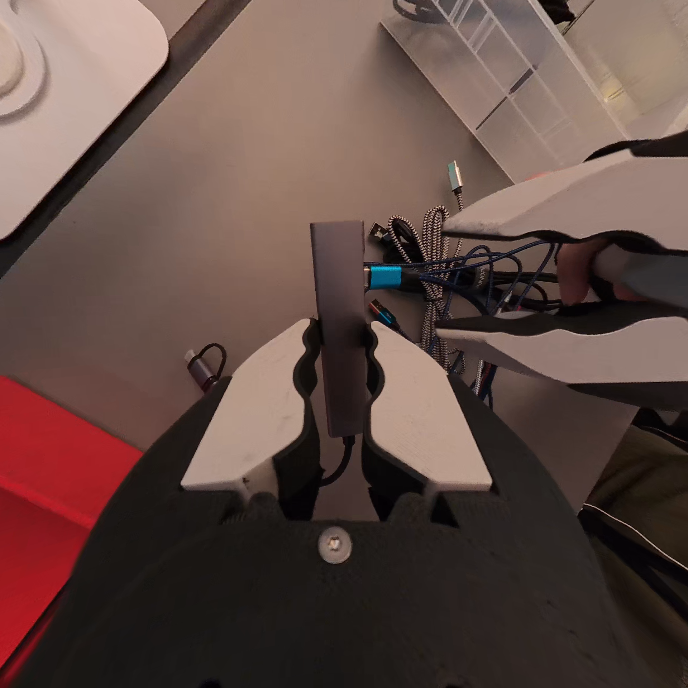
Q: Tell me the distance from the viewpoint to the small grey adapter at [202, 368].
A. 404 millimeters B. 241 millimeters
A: B
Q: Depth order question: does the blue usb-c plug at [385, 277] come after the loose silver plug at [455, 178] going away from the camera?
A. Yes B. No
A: B
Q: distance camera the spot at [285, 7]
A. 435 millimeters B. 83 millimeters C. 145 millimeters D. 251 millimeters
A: D
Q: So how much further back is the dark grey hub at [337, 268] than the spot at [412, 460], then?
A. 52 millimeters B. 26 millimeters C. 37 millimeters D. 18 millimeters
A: A
